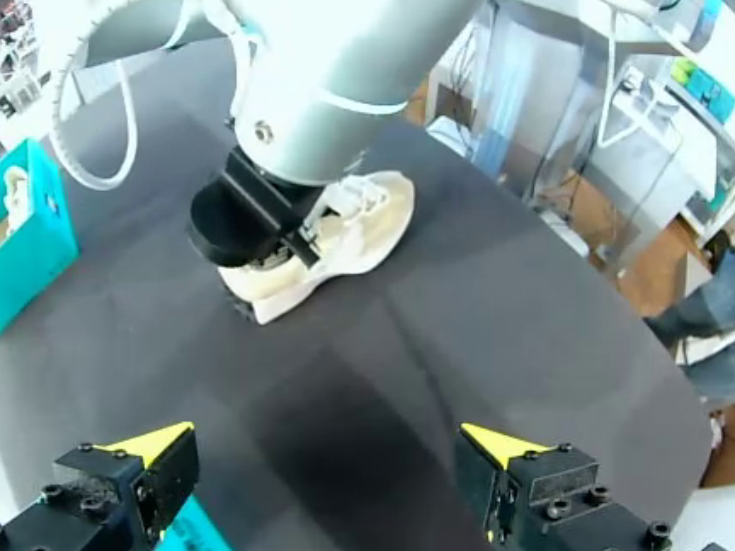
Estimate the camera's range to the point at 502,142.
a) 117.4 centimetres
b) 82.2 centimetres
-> b
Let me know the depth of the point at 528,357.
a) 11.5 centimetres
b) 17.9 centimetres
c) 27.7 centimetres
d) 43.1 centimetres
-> d
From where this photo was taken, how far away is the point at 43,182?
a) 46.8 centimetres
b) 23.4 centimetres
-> a
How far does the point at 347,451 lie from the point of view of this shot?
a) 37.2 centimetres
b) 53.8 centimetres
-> a
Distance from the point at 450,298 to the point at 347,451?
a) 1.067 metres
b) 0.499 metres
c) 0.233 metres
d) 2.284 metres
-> c
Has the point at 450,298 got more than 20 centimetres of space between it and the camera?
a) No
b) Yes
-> b
